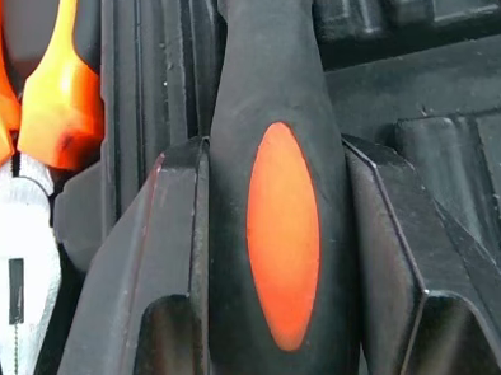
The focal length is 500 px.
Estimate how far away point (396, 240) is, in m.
0.065
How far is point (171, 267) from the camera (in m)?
0.062
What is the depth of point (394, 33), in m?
0.112
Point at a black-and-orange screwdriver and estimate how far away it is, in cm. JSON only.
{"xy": [279, 188], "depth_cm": 7.7}
